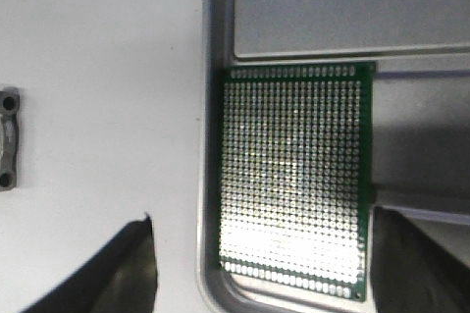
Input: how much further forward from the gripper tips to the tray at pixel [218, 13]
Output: Approx. 92 millimetres.
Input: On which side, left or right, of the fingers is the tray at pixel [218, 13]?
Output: Left.
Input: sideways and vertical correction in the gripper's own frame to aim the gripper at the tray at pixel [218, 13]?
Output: 17 millimetres left, 44 millimetres up.
